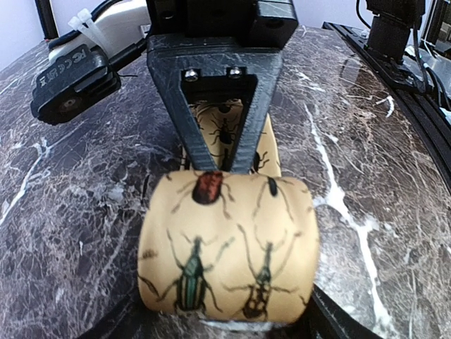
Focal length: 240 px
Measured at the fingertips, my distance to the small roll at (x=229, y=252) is 2in.
